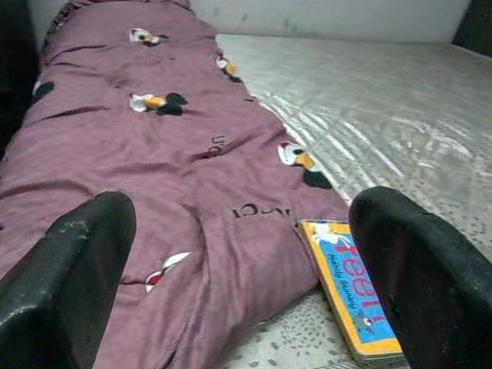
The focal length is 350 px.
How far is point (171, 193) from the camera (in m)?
0.462
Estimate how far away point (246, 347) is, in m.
0.322
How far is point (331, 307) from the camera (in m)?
0.363
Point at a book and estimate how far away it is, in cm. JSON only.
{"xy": [369, 334], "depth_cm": 32.4}
